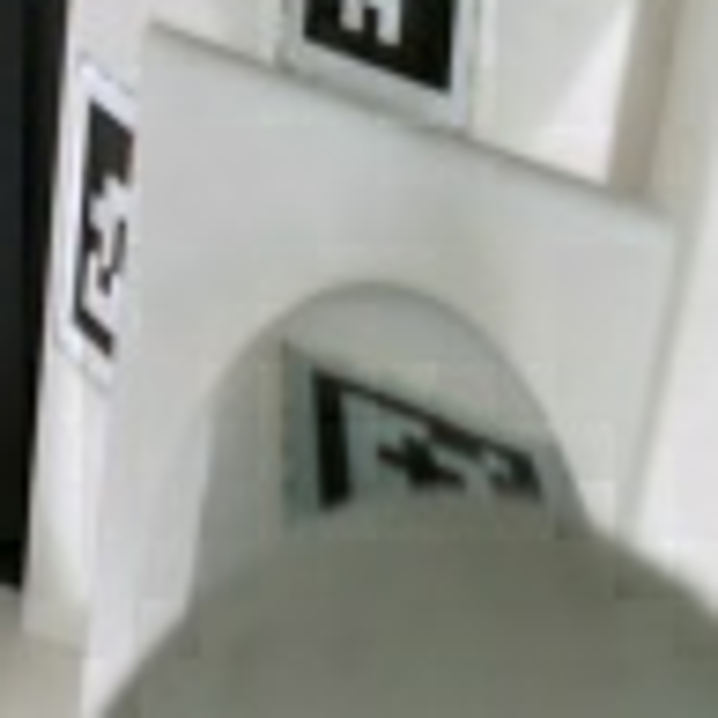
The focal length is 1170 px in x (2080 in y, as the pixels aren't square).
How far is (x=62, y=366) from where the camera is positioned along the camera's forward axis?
17.9 centimetres

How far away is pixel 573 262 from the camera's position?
0.126 m

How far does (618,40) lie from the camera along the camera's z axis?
0.562 ft

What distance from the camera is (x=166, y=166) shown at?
0.119 m

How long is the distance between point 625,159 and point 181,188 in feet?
0.263

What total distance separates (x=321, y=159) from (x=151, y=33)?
0.061 feet

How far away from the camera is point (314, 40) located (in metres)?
0.159

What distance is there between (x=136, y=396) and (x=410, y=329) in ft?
0.096

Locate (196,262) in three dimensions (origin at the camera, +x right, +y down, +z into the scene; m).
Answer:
(-0.017, -0.006, 0.121)

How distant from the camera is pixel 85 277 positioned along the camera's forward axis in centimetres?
17.5

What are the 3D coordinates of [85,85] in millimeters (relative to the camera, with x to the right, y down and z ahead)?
(-40, -23, 170)

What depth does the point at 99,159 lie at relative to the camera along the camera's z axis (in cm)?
17.1

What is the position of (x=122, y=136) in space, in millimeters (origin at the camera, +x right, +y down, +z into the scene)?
(-34, -18, 168)

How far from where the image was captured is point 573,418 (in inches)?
5.07

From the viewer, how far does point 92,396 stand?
7.07 inches

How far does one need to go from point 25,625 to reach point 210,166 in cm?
8.7

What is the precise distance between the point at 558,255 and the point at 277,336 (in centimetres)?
3.0

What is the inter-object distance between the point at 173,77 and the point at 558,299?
0.043 meters
